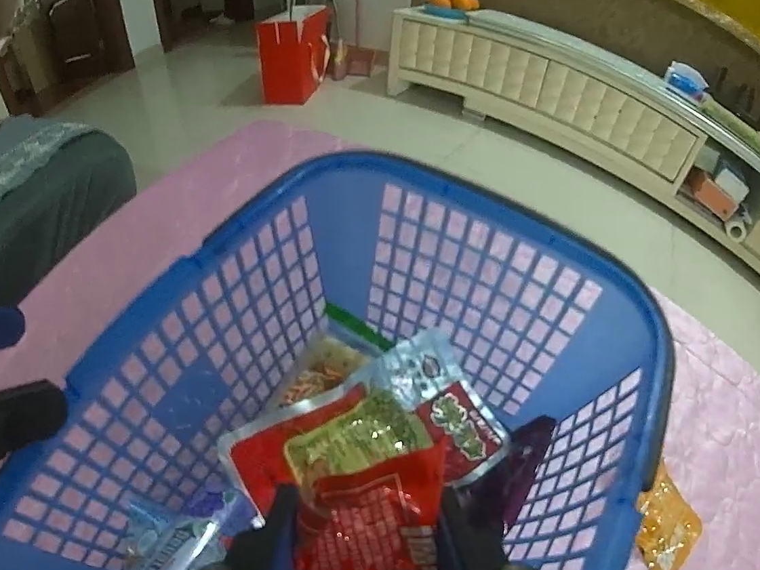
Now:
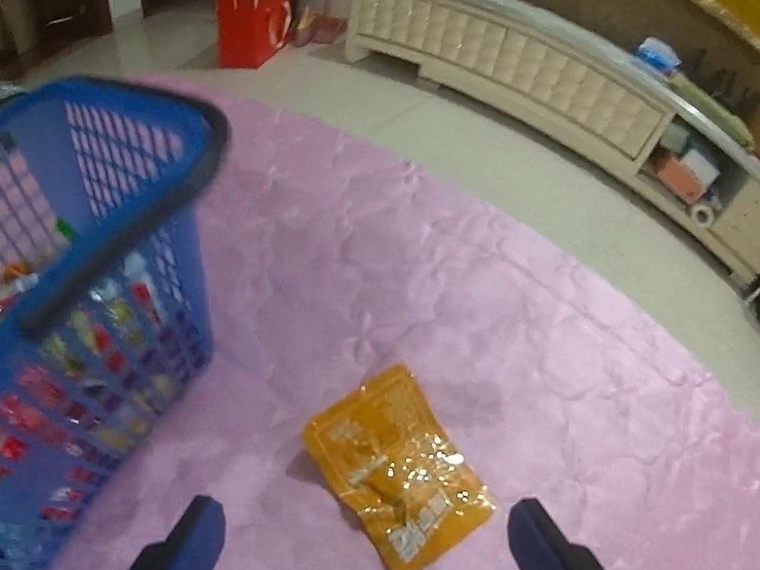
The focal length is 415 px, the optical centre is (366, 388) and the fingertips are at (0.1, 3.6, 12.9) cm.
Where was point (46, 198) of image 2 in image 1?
[321, 283]
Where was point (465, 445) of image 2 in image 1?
[680, 486]
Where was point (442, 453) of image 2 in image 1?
[672, 493]
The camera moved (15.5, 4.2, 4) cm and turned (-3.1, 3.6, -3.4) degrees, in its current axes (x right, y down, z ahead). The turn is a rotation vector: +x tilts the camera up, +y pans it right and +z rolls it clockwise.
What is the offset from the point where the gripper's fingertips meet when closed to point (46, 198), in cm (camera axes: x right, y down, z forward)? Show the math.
Match in image 1: (321, 283)
Lens distortion: too large to triangulate
Estimated depth ≈ 17.1 cm
Right of the camera ≈ -19.0 cm
Down from the camera ≈ -11.3 cm
Offset = (right, down, depth) - fingertips = (-19.0, -11.3, 17.1) - (0.1, 3.6, 12.9) = (-19.1, -14.9, 4.2) cm
Would closing now pinch that exact spot? no
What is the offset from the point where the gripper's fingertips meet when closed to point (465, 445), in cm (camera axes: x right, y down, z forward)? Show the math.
Match in image 1: (680, 486)
Lens distortion: too large to triangulate
Estimated depth ≈ 20.2 cm
Right of the camera = (x - centre x) · depth / focal length = (465 - 366) · 20.2 / 415 = 4.8 cm
Down from the camera = (y - centre y) · depth / focal length = (445 - 388) · 20.2 / 415 = 2.8 cm
Offset = (right, down, depth) - fingertips = (4.8, 2.8, 20.2) - (0.1, 3.6, 12.9) = (4.7, -0.8, 7.3) cm
Would closing now pinch that exact spot? no
